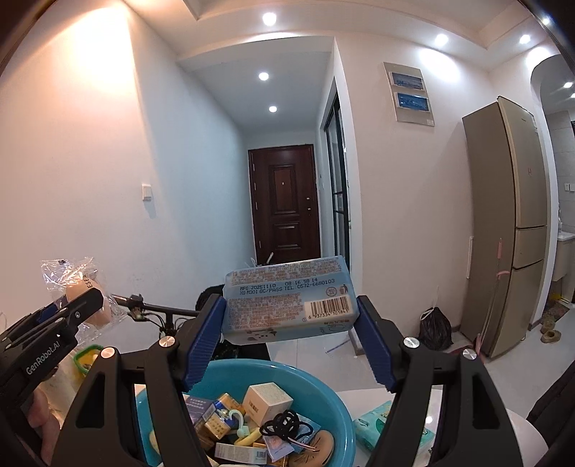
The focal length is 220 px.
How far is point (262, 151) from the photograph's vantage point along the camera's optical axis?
3.736 m

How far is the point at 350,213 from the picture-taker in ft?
5.011

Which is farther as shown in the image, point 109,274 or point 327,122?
point 327,122

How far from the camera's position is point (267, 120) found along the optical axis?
3020 mm

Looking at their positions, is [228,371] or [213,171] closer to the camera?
[228,371]

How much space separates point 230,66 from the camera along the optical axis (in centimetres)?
149.5

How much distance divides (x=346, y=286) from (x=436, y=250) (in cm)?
152.9

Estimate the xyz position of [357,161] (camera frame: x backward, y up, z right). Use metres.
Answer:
(-1.227, 0.473, 0.430)

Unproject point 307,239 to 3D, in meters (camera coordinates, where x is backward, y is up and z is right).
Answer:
(-3.970, 0.015, 0.377)

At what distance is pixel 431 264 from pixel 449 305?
0.438 meters

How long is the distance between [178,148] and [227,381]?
159.9 cm

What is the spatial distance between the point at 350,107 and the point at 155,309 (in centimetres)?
146.7

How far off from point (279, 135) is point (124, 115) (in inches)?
125.74

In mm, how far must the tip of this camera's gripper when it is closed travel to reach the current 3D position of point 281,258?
3926

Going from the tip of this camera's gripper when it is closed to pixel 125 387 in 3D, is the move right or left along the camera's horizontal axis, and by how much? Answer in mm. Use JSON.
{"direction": "left", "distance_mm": 60}

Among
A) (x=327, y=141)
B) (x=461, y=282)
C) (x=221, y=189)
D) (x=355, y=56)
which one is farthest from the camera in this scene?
(x=327, y=141)

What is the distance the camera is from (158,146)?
1.165m

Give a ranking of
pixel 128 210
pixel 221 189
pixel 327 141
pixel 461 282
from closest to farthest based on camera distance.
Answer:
pixel 128 210 → pixel 461 282 → pixel 221 189 → pixel 327 141

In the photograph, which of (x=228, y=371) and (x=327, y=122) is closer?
(x=228, y=371)

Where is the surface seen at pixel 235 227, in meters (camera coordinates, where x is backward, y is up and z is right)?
(-2.889, 0.159, -0.675)

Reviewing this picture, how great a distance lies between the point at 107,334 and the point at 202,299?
530mm

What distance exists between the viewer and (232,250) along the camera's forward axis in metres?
2.672

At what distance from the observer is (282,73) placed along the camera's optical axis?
1717mm

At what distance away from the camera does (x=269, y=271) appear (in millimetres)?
124

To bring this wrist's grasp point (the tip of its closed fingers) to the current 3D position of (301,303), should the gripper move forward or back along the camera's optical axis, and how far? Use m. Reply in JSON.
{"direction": "back", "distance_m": 0.021}

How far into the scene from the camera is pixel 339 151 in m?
2.129

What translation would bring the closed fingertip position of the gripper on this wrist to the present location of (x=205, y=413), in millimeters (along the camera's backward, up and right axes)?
(-101, -215, -119)
